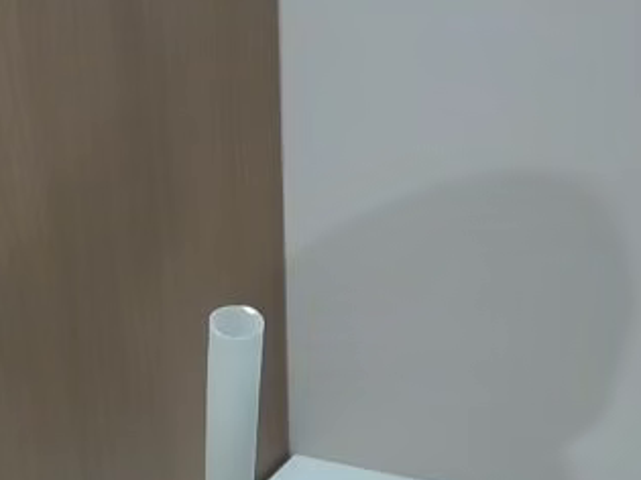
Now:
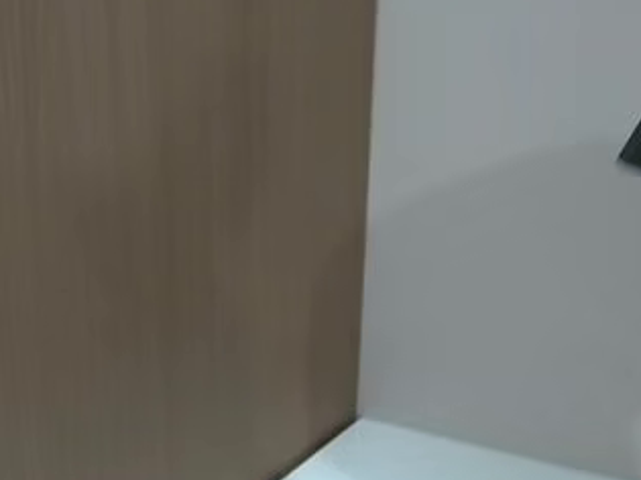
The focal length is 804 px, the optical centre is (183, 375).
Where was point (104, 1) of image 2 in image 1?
out of view
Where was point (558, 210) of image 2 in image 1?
[473, 241]
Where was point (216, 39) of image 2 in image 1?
[109, 93]
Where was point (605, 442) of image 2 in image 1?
[533, 468]
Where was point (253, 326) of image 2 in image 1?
[171, 378]
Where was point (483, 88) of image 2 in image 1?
[391, 120]
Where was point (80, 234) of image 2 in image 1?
out of view
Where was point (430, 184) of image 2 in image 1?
[346, 217]
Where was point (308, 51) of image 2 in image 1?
[210, 93]
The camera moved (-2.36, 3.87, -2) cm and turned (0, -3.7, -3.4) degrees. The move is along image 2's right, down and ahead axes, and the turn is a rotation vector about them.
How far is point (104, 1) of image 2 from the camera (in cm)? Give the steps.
Same point in image 1: out of view, so can't triangulate
Estimated depth ≈ 39.7 cm
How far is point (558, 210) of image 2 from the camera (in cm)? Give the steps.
Same point in image 1: (473, 241)
Lens distortion: small
With the camera's turn undone = (473, 241) rotated by (0, 3.7, 3.4) degrees = (541, 257)
Shift in y = 257 - 210 = 47 px
Pixels from centre = 257 - 375 = -118 px
Depth = (focal length * move down - pixels from centre * move ahead) / shift = (804 * 3.87 - (-118) * (-2)) / 47 = (3111.48 - 236) / 47 = 2875.48 / 47 = 61.2 cm
